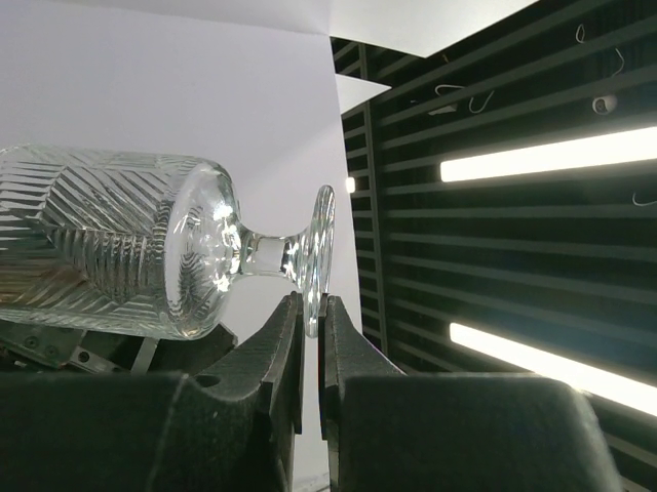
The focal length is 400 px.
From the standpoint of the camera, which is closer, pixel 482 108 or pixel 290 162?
pixel 290 162

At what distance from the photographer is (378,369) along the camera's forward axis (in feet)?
0.26

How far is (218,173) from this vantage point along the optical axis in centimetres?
14.2

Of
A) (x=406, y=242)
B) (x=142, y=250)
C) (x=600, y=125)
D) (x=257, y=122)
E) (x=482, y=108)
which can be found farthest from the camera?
(x=406, y=242)

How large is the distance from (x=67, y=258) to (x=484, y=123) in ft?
6.65

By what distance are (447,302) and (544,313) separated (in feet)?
1.94

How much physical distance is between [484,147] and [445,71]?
18.15 inches

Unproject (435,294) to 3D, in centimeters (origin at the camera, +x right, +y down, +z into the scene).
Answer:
(60.3, 25.4, 233.9)

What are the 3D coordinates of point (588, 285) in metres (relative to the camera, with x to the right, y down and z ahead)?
(1.004, 0.135, 1.559)

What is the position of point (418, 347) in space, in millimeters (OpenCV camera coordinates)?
(546, 615, 2544)

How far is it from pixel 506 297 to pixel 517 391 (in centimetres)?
205.9

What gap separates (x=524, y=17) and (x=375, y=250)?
154.7cm

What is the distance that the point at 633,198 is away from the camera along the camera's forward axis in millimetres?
1401

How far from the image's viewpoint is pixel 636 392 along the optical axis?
1391 mm

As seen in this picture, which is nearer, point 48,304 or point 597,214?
point 48,304

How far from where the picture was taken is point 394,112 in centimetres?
248.1

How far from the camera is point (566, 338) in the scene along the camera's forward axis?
5.485 ft

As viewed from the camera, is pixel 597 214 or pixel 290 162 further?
pixel 597 214

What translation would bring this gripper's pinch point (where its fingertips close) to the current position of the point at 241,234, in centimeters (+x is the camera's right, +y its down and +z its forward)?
(-2.7, -2.5, 0.0)

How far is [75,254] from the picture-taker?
0.13 m

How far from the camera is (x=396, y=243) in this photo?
259.9 cm

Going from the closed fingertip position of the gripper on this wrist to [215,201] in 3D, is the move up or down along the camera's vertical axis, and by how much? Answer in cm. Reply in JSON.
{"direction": "up", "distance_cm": 3.6}

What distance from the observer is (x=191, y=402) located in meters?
0.04

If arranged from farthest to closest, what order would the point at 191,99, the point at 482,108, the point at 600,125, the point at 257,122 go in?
the point at 482,108 > the point at 600,125 > the point at 257,122 > the point at 191,99

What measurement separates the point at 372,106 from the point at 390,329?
4.927 ft

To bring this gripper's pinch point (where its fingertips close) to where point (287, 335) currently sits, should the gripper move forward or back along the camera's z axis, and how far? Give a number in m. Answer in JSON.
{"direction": "back", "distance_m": 0.050}

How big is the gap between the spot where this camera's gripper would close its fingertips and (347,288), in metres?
0.76
